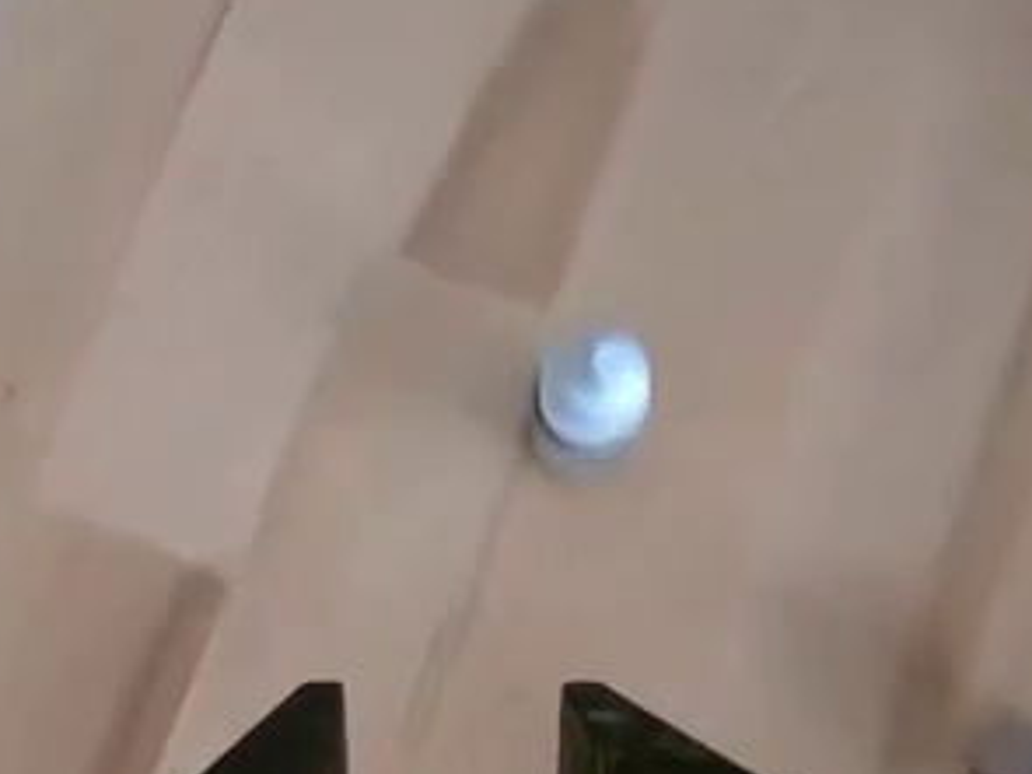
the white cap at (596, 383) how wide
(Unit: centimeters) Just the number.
1.7
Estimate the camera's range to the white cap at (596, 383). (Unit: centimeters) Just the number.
17.3
